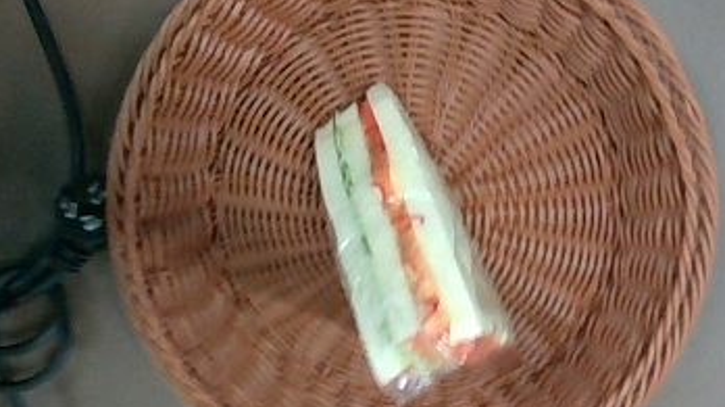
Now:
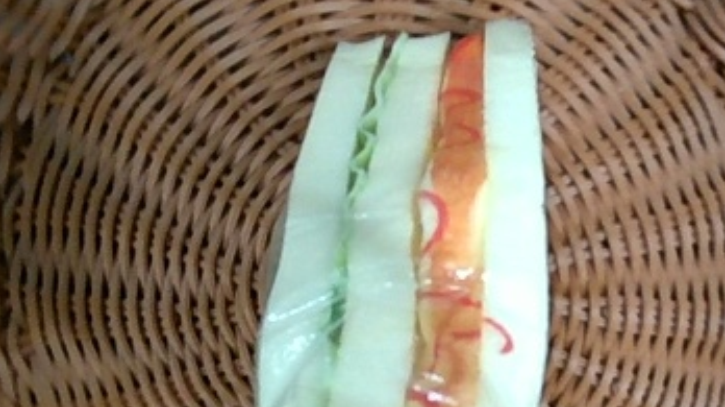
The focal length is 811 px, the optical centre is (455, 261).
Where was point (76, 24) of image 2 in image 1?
[214, 144]
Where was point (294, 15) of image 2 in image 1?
[312, 98]
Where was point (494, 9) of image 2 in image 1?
[405, 54]
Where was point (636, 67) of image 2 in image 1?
[486, 53]
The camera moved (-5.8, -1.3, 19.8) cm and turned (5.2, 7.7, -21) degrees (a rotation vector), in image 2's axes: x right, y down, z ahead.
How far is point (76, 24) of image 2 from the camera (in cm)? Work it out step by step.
In image 1: (214, 144)
Lens distortion: small
Without the rotation = (214, 144) rotated by (-5.2, -7.7, 21) degrees = (144, 112)
Disparity in y = 112 - 24 = 88 px
Pixels from centre = 112 - 261 = -149 px
Depth = (focal length * move down - pixels from centre * move ahead) / disparity = (811 * (-1.3) - (-149) * 19.8) / 88 = (-1054.3 - (-2950.2)) / 88 = 1895.9 / 88 = 21.5 cm
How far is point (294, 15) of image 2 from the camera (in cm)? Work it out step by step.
In image 1: (312, 98)
Lens distortion: small
Without the rotation = (312, 98) rotated by (-5.2, -7.7, 21) degrees = (258, 108)
Disparity in y = 108 - 15 = 93 px
Pixels from centre = 108 - 261 = -153 px
Depth = (focal length * move down - pixels from centre * move ahead) / disparity = (811 * (-1.3) - (-153) * 19.8) / 93 = (-1054.3 - (-3029.4)) / 93 = 1975.1 / 93 = 21.2 cm
